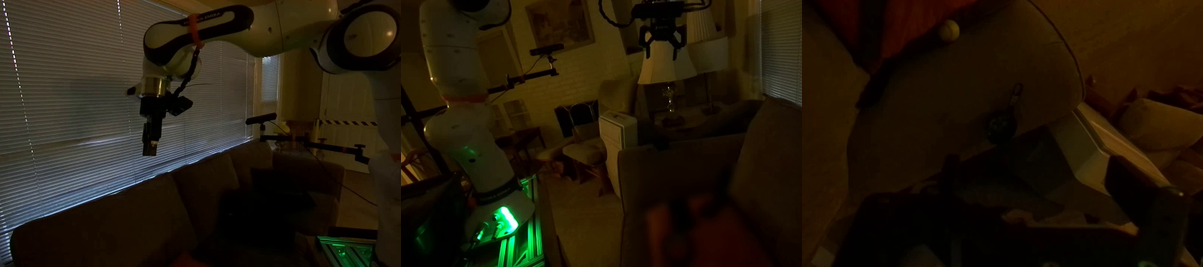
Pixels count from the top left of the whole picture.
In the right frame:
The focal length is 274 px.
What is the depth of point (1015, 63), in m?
0.712
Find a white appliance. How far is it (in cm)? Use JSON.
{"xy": [1082, 149], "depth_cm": 79.9}
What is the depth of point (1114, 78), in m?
1.609
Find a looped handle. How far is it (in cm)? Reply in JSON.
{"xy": [1017, 91], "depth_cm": 70.1}
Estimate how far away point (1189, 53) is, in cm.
167.3
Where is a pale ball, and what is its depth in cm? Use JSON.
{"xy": [949, 31], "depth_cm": 76.4}
